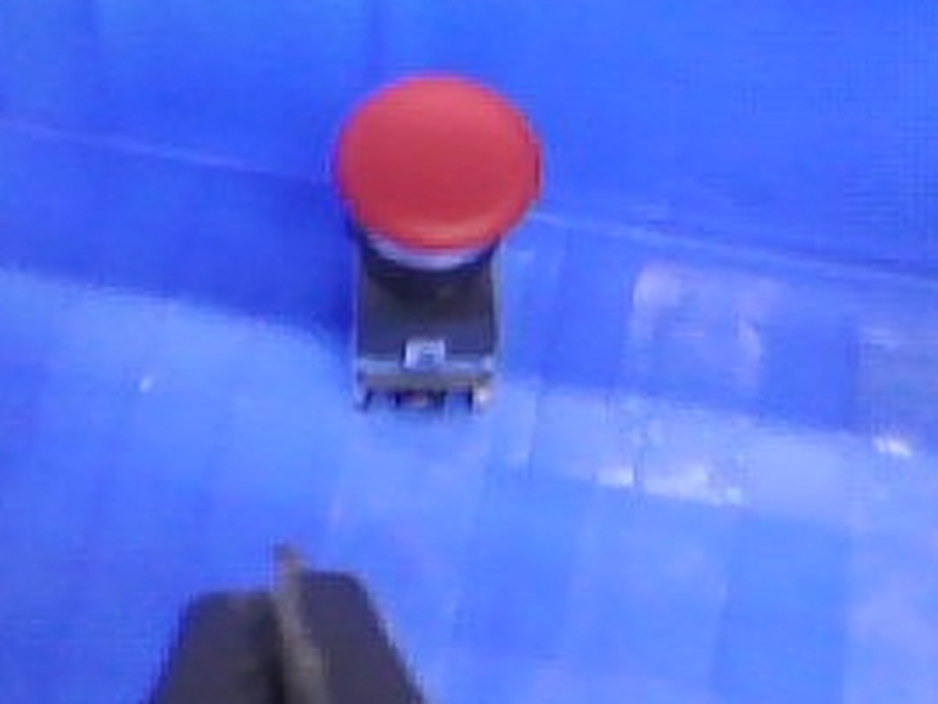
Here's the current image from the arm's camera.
Give me the width of the red button, please. Answer in a sentence. -> The width of the red button is 0.038 m.
What distance separates the red button from the camera? Answer in a sentence. -> Seen from the camera, the red button lies at a depth of 0.321 m.
